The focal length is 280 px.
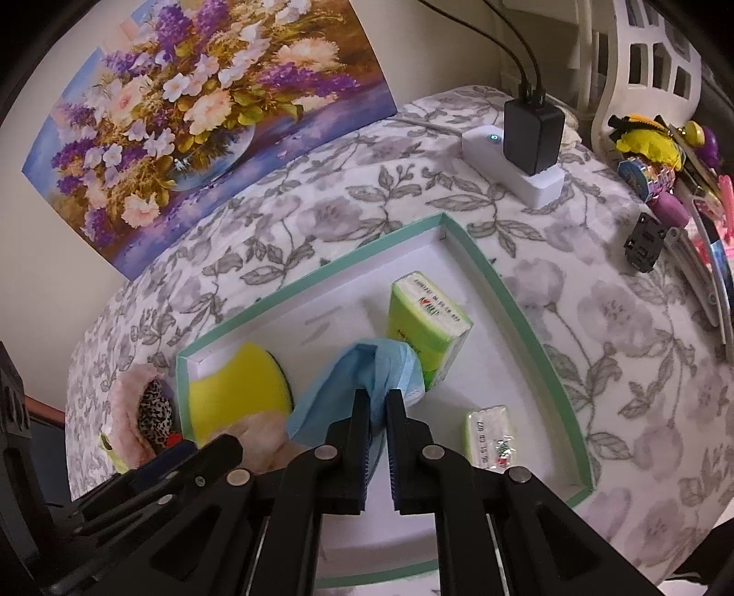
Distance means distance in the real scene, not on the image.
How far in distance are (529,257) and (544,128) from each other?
0.112 meters

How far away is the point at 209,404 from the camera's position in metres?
0.202

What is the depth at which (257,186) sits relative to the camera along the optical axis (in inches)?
14.40

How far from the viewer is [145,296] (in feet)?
1.216

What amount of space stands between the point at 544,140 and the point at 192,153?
0.439m

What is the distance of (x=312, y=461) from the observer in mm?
72

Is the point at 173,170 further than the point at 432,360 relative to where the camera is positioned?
Yes

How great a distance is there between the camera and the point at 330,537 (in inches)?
6.50

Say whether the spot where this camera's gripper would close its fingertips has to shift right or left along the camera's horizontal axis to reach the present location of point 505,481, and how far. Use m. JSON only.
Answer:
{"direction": "right", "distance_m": 0.036}

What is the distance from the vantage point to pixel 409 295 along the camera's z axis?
0.148 m

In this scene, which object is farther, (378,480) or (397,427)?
(378,480)

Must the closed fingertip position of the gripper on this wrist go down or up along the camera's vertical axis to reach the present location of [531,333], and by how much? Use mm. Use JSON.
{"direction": "up", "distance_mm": 30}

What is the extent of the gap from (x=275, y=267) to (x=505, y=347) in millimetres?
231

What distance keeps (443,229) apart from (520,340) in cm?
11.1

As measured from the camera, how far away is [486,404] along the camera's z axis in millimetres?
173

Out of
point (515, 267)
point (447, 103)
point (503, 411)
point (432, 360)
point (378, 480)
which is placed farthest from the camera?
point (447, 103)

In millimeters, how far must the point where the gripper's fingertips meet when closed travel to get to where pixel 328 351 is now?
101

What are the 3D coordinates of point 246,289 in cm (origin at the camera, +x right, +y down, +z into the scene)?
(-13.5, -3.6, 28.3)

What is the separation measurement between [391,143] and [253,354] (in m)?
0.300

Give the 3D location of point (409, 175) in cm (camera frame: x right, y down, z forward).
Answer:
(4.1, -16.1, 27.5)

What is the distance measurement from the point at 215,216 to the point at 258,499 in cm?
43.8

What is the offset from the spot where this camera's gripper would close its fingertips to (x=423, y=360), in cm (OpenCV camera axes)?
(2.7, -1.6, 2.4)

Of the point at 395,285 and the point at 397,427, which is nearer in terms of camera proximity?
the point at 397,427

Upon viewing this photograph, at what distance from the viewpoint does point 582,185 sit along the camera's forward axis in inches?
8.35

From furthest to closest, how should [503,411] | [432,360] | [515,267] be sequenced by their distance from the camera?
[515,267], [432,360], [503,411]

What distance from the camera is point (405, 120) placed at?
32.8 centimetres

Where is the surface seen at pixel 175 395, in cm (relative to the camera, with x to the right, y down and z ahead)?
(-22.8, 8.4, 26.4)
